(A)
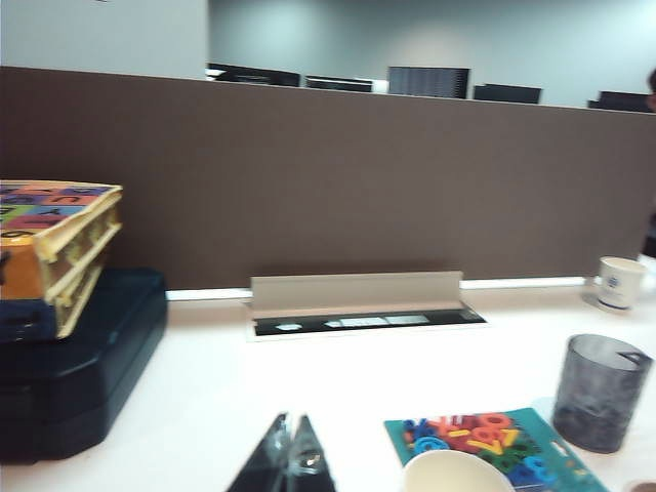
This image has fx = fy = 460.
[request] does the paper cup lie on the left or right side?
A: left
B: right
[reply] B
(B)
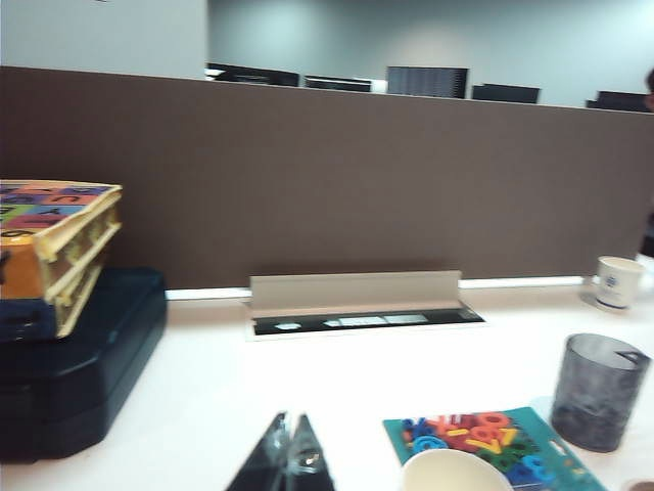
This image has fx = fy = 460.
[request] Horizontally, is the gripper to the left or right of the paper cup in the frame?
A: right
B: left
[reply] B
